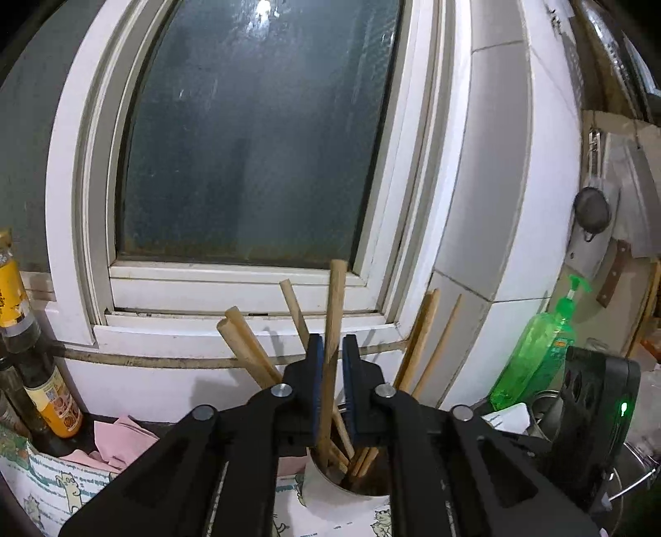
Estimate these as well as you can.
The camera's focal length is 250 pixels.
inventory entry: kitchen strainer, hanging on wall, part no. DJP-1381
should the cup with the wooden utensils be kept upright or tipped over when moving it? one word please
upright
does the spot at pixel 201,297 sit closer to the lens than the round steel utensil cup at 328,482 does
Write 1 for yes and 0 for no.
0
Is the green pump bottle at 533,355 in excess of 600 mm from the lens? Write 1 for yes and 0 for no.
0
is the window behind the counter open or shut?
it looks shut
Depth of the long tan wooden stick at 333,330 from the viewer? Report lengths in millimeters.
124 mm
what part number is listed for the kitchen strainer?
DJP-1381
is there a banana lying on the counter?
no, there's no banana in view.
